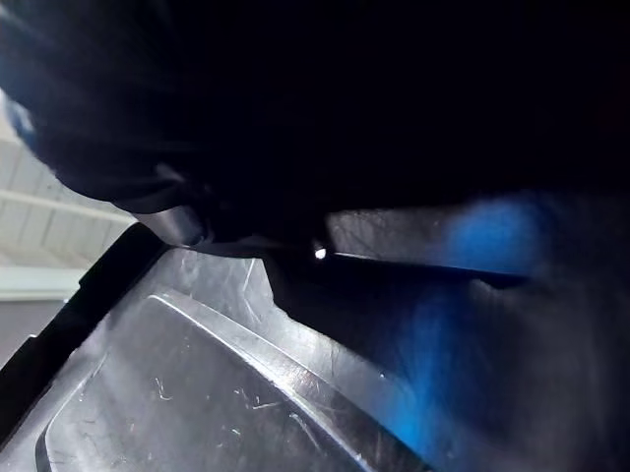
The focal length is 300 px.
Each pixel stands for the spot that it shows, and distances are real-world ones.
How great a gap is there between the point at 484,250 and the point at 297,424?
5.6 centimetres

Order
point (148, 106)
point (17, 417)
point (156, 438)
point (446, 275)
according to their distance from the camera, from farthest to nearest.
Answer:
point (17, 417) > point (156, 438) > point (446, 275) > point (148, 106)

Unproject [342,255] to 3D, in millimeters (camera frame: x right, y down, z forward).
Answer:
(9, 2, 79)

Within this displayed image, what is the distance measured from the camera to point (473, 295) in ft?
0.199

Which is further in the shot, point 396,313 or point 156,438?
point 156,438

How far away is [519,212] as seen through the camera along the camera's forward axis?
2.41 inches

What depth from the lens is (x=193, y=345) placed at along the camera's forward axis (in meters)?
0.100

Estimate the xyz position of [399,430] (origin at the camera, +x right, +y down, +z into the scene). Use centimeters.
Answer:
(1.8, 3.6, 5.9)

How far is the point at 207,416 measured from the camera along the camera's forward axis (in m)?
0.084

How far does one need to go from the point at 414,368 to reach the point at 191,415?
0.065 metres

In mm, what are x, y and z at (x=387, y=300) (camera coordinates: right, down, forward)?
(18, 13, 70)

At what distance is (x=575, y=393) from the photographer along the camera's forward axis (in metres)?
0.047

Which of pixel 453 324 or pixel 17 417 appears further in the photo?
pixel 17 417

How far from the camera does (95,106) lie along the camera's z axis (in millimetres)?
43

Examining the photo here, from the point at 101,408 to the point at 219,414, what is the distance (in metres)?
0.057

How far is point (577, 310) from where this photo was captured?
0.167 ft

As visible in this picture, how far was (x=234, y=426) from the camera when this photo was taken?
3.05 inches

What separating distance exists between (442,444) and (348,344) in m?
0.026

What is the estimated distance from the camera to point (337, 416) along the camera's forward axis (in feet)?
0.215

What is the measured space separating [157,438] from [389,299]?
7.9cm

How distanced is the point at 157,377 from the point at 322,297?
6.6 centimetres

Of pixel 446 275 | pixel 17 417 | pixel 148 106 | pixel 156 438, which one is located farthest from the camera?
pixel 17 417

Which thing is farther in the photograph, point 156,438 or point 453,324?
point 156,438
